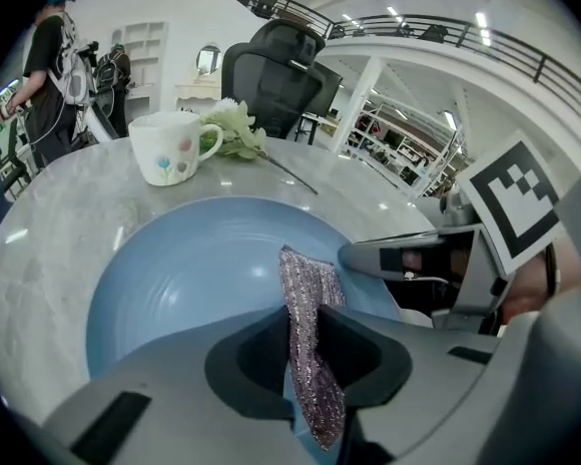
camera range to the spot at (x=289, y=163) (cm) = 33.8
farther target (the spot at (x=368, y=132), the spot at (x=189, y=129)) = spot at (x=368, y=132)
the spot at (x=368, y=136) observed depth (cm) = 242.3
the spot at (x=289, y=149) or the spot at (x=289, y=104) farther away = spot at (x=289, y=104)
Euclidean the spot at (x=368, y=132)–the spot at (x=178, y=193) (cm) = 385.2
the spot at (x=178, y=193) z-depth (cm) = 18.5
